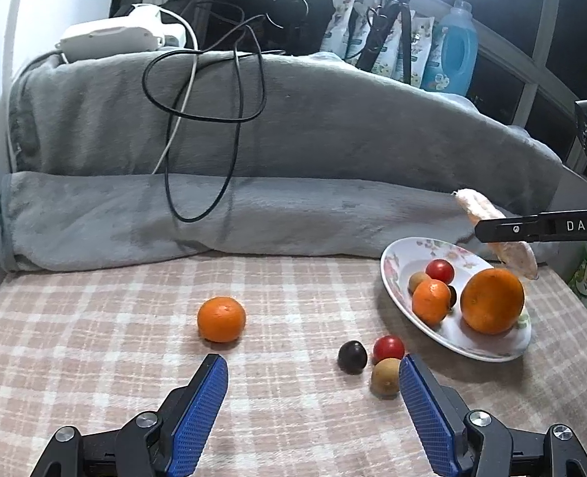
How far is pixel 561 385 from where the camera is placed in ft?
0.654

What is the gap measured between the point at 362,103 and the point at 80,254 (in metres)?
0.325

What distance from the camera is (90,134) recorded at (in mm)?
256

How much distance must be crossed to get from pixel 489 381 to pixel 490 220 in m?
0.144

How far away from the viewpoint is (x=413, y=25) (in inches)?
23.15

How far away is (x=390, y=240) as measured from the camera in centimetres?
33.7

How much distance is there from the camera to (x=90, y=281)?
0.804ft

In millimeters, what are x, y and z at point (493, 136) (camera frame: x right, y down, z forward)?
(269, -151, 339)

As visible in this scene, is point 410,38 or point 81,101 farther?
point 410,38

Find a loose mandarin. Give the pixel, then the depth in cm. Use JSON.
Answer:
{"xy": [222, 319], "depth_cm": 20.4}

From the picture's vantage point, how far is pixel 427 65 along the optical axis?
0.616 metres

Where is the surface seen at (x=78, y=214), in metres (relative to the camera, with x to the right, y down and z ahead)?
(-0.220, -0.032, 0.255)

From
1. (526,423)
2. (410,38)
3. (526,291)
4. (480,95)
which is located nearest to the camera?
(526,423)

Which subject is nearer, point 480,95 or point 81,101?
point 81,101

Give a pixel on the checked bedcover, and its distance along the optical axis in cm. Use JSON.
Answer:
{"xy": [71, 345], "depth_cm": 18.2}

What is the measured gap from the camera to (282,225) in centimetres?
30.2

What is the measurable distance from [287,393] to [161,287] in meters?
0.147

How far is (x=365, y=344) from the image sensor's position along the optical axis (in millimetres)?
235

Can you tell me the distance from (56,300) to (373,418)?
0.288 m
